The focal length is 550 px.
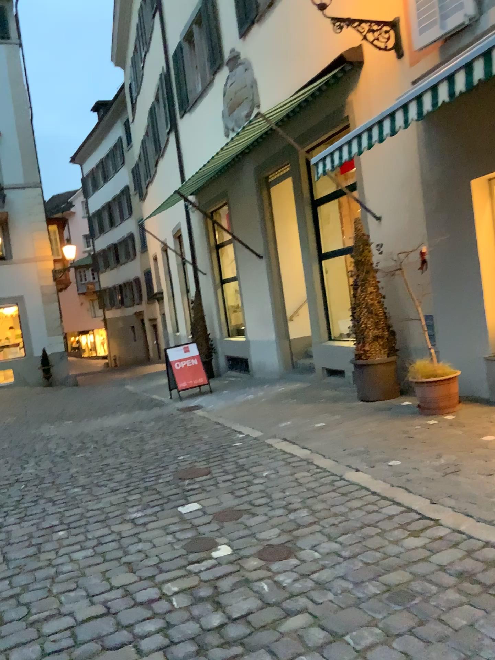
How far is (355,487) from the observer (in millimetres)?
3811

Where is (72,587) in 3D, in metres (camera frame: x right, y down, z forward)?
(-0.89, 1.36, 2.81)

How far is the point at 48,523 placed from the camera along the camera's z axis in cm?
376

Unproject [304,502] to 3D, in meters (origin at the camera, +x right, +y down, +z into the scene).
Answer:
(0.39, 1.21, 3.67)

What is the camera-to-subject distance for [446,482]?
3.56 m

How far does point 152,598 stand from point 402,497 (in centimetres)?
169

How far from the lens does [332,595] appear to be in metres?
2.44

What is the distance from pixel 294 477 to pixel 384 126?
2.83 meters

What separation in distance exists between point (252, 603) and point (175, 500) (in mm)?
1620

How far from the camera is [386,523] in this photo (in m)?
3.14

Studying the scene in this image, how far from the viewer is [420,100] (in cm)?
385

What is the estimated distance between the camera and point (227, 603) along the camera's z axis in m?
2.49

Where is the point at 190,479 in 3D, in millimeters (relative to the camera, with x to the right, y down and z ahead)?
(-453, 1277, 4461)

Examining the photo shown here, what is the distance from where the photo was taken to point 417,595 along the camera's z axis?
7.73ft

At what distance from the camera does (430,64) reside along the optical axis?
3.83 meters

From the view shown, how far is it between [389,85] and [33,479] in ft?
14.8
